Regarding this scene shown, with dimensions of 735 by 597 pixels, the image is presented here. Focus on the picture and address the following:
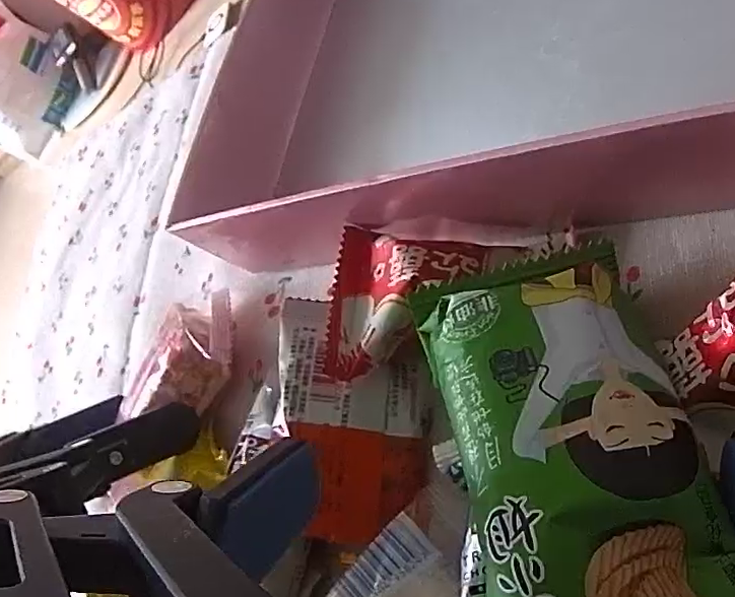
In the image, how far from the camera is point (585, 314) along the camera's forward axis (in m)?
0.163

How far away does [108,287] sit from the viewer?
0.425 m

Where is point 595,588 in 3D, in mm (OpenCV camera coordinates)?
(39, 52, 124)

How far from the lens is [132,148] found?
1.585 ft

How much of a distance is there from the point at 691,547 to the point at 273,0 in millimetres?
305

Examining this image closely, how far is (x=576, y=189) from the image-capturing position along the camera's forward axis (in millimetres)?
189

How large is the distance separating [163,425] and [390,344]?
0.099 metres

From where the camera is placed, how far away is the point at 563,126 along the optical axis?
0.233m

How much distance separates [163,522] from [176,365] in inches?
7.92

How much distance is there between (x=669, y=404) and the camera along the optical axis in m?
0.146

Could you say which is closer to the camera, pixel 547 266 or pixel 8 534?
pixel 8 534

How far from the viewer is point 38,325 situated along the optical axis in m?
0.485

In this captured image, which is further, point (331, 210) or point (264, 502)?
point (331, 210)

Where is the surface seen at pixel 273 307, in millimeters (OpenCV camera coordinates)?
(-37, 4, 298)

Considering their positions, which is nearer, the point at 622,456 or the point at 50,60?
the point at 622,456

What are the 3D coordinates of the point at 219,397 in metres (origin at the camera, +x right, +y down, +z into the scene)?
(-0.060, 0.039, 0.299)

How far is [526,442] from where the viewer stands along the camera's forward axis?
143mm

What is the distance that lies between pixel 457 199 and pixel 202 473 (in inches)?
5.44

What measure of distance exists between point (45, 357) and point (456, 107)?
12.81 inches

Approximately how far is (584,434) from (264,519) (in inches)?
2.54

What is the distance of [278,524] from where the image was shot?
118 mm

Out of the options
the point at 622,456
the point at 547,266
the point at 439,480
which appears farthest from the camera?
the point at 439,480

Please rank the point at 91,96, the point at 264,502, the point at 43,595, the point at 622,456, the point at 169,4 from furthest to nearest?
the point at 91,96 > the point at 169,4 > the point at 622,456 > the point at 264,502 > the point at 43,595
